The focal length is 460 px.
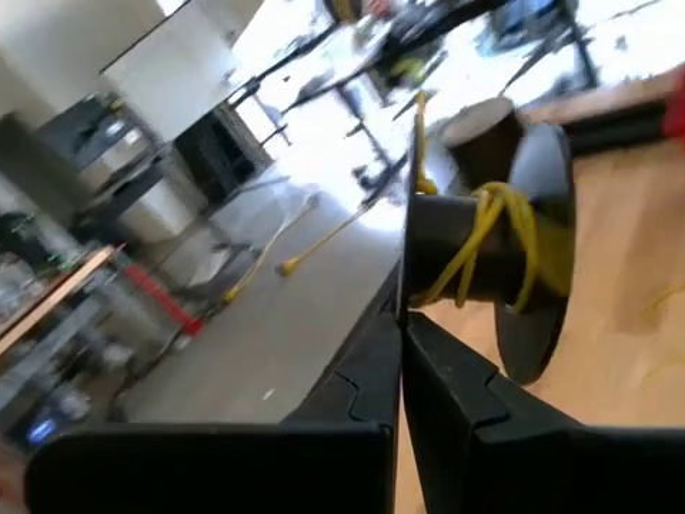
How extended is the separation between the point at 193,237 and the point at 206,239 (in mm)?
156

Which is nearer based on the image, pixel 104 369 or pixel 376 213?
pixel 376 213

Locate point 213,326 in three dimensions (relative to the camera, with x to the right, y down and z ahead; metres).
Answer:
(-0.849, 0.456, 3.040)

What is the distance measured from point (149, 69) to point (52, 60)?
27.12 inches

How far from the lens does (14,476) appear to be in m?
2.56

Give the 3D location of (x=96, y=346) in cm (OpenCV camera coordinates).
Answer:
(-177.9, 64.6, 333.3)

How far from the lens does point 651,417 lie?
31.3 cm

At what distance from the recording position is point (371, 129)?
10.627 feet

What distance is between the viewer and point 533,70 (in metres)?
2.74

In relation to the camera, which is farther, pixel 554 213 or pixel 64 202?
pixel 64 202

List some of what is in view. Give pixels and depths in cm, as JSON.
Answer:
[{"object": "black spool", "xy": [503, 252], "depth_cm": 11.7}]

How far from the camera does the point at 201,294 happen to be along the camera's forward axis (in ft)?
11.19

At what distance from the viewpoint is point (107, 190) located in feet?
10.59

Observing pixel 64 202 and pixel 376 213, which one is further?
pixel 64 202

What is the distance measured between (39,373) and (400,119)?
3.04 metres

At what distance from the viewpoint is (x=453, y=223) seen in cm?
11.8

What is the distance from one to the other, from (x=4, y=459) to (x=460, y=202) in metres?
3.29

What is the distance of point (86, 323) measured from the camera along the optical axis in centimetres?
325.8
